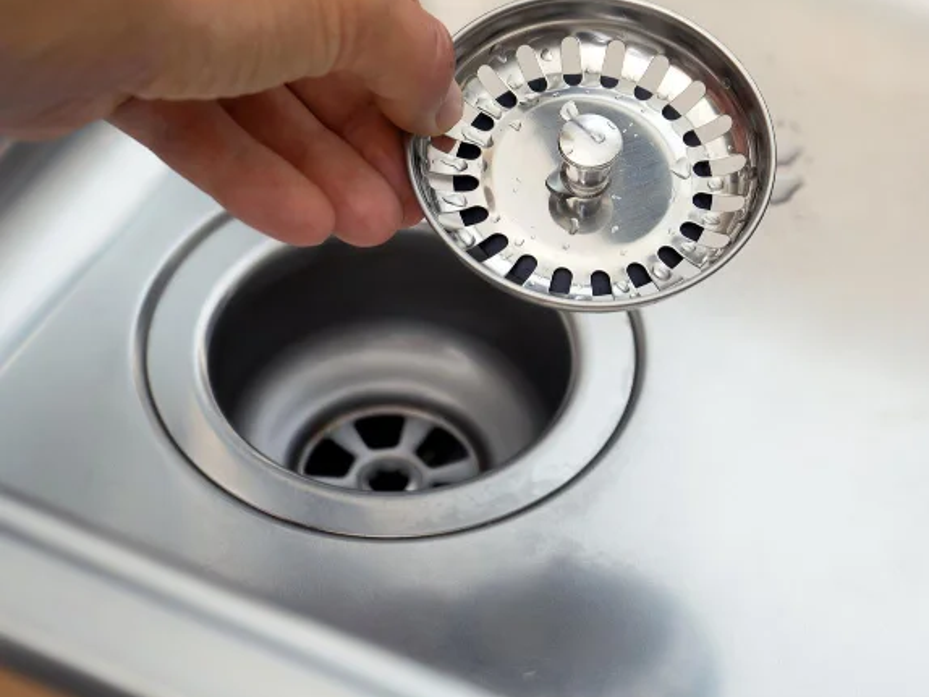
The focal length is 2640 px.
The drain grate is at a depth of 24.7 in.
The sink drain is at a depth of 25.1 in.
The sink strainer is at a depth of 22.2 in.
